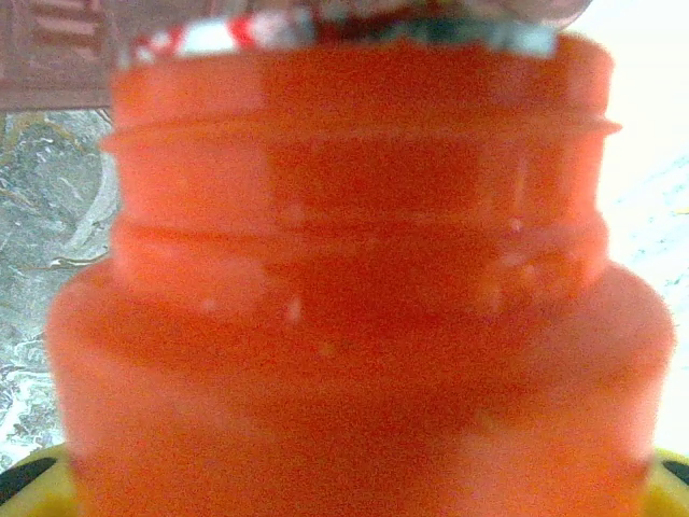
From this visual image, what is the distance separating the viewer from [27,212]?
0.10m

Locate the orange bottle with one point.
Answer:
(355, 302)

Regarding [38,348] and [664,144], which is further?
[38,348]

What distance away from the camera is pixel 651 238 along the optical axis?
0.301 feet

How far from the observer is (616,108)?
7.7cm

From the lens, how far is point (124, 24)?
7.7cm

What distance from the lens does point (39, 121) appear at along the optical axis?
90mm

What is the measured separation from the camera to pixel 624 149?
0.266ft

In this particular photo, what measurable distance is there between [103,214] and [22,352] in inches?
2.93

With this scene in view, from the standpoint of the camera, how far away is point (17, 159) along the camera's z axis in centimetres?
9.6

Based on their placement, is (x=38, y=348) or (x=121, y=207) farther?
(x=38, y=348)

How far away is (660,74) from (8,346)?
19.0 centimetres

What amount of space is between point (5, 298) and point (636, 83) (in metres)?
0.17

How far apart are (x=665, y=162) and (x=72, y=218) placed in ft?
0.44

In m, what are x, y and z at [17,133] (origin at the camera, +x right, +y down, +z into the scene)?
(-0.073, -0.028, 0.092)

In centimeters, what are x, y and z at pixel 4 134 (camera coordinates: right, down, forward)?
(-7.6, -2.8, 9.3)

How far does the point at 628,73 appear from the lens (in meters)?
0.07

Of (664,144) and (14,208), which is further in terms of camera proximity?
(14,208)
